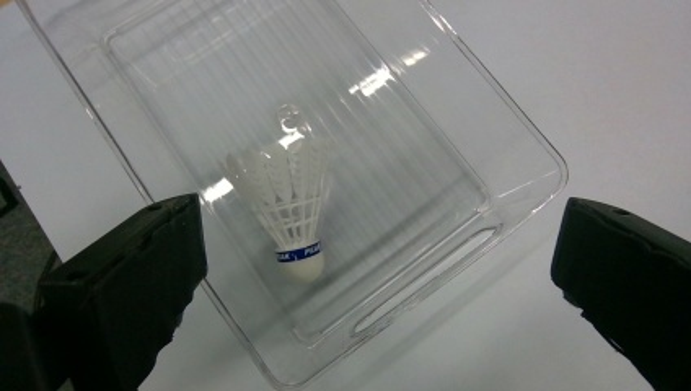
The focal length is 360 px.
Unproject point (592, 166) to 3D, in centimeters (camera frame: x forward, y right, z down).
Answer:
(23.4, 16.4, -1.9)

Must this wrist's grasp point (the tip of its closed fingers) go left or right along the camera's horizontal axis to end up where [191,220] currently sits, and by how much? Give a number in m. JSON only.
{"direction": "left", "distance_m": 0.046}

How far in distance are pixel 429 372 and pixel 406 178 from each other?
0.120 meters

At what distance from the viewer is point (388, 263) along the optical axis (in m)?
0.222

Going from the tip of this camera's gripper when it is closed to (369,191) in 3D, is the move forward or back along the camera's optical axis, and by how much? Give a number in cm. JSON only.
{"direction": "forward", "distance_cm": 11.6}

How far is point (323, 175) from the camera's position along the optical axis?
0.228m

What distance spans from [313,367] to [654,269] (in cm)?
19.0

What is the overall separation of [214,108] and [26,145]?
0.412ft

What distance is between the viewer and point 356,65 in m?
0.244

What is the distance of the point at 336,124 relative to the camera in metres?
0.237

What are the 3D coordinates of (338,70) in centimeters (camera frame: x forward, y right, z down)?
(24.3, -0.5, -8.6)

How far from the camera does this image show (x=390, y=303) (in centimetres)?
21.8

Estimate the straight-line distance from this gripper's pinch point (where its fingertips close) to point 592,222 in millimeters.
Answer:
58

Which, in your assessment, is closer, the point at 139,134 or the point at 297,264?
the point at 297,264

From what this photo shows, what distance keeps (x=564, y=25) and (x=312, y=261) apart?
24.3 centimetres

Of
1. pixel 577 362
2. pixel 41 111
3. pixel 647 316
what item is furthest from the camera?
pixel 41 111

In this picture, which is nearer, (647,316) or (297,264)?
(647,316)

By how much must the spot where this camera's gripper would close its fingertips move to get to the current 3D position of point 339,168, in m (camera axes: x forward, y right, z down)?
(0.119, -0.013, -0.025)

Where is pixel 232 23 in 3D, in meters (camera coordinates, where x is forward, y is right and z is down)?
(0.248, -0.080, -0.122)

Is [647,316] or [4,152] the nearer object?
[647,316]

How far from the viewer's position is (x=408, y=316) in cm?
21.7

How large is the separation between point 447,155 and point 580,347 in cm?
14.4

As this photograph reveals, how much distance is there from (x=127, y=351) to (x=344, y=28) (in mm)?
240

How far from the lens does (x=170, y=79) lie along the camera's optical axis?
0.241 m

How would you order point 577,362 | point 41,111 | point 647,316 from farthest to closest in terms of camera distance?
point 41,111
point 577,362
point 647,316

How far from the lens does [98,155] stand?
0.761 feet

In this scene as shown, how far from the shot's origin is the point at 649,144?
0.237 meters
